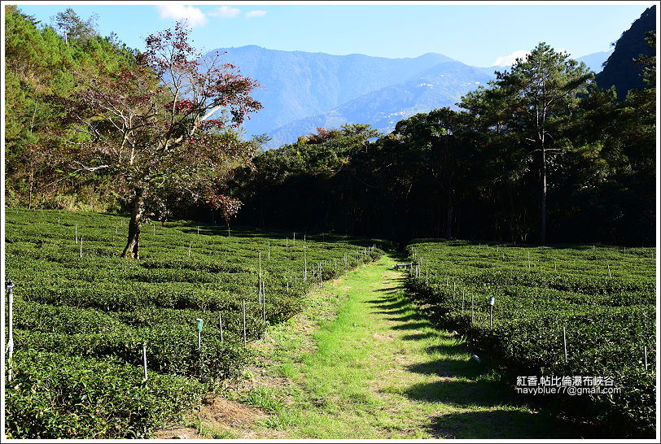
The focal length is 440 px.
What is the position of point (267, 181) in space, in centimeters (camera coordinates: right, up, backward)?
(-718, 459, -5059)

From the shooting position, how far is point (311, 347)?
1134cm

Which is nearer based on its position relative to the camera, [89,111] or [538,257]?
[89,111]

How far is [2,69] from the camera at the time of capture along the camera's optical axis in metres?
4.23

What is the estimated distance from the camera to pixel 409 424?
711cm

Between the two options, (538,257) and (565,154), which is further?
(565,154)

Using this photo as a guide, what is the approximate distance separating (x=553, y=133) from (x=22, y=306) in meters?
39.3

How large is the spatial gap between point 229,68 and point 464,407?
17.4m

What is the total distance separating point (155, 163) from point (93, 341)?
12454 mm

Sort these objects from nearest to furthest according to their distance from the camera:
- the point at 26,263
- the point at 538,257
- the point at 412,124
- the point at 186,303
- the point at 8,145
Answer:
the point at 186,303
the point at 26,263
the point at 538,257
the point at 8,145
the point at 412,124

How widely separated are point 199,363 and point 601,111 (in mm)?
38914

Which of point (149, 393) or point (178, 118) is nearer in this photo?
point (149, 393)

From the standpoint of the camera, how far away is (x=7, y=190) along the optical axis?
123ft

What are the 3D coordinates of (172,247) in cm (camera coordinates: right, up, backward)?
(-919, -150, -2592)

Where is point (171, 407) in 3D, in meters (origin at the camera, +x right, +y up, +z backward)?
(-2.20, -2.56, -6.14)

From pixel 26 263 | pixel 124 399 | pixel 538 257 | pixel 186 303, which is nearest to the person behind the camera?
pixel 124 399

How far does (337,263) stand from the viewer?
23.5 metres

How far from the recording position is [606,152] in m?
36.9

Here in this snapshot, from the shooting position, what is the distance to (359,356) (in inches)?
420

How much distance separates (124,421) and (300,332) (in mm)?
7228

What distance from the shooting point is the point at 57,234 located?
2536 centimetres

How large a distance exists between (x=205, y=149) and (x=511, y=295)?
13.7 m

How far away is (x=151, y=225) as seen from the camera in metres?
36.8
